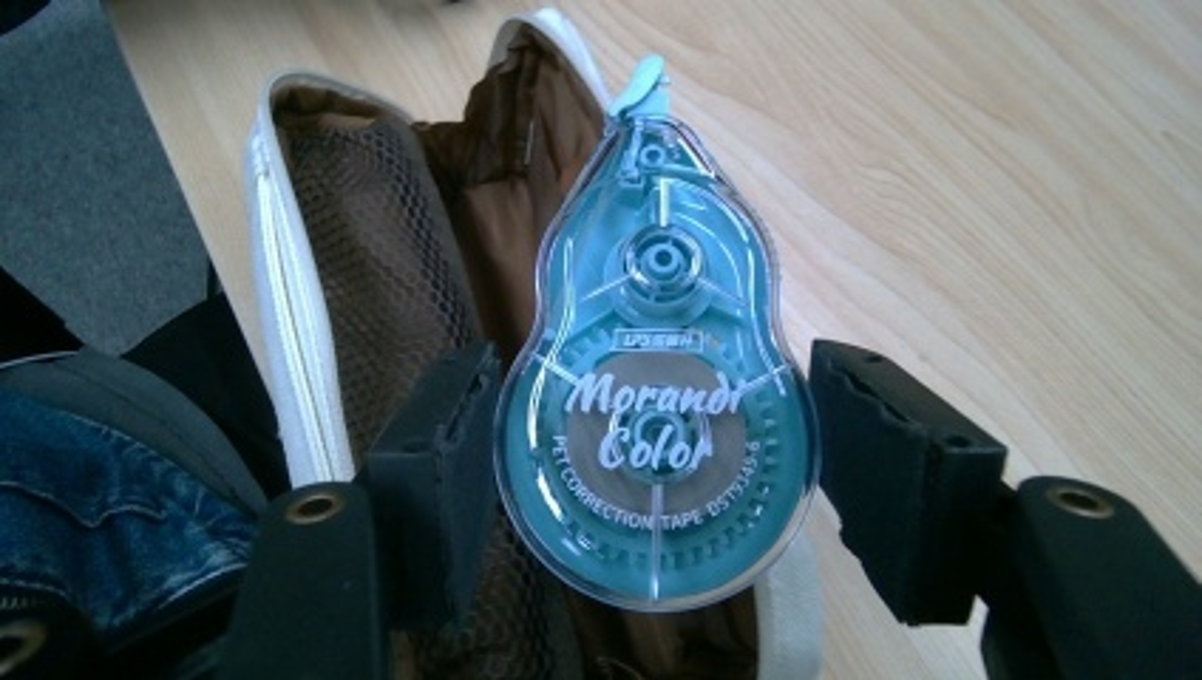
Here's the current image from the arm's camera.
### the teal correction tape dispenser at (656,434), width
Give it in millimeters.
Maybe 38 mm.

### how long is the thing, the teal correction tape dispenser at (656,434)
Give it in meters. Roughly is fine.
About 0.06 m, I think.

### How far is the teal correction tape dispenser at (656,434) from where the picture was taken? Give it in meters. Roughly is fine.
It's 0.08 m away.

